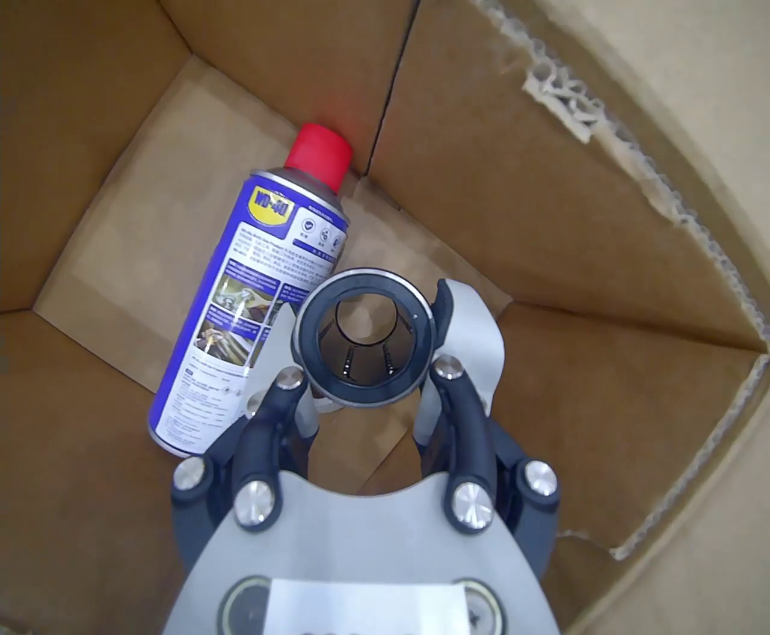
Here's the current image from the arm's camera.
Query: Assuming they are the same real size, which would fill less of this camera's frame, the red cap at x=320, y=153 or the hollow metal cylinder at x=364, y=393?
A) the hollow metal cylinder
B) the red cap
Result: B
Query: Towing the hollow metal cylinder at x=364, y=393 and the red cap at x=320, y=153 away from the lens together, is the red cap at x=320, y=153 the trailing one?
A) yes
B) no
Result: B
